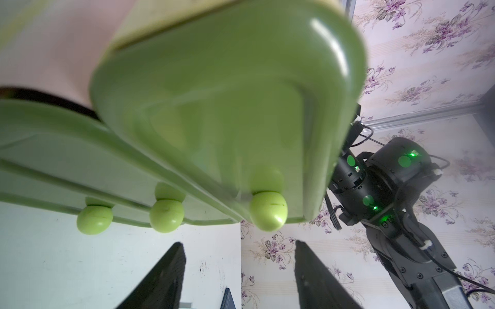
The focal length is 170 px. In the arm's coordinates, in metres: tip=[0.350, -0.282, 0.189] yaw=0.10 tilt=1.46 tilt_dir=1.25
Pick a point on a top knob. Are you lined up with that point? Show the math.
Top knob: pixel (267, 211)
Spot straight below the gripper: (21, 264)
Gap right in the picture ≈ -0.006 m (as if seen from straight overhead; perspective puts the point's pixel right of the landing spot)
Gap up in the picture ≈ 0.017 m
Picture right, in the arm's axes = (cos(yaw), sin(yaw)) = (cos(0.10), sin(0.10)) = (0.995, 0.100)
Picture up, in the arm's axes = (-sin(yaw), cos(yaw)) = (-0.100, 0.995)
Move = gap right × picture right + gap up × picture up = -0.006 × (0.995, 0.100) + 0.017 × (-0.100, 0.995) = (-0.008, 0.016) m
Target = tip + move = (0.350, -0.282) + (-0.008, 0.016) = (0.342, -0.266) m
Length of the move = √((-0.008)² + 0.016²) = 0.018 m
Lined up (within 0.02 m)? 0.018 < 0.02, so yes
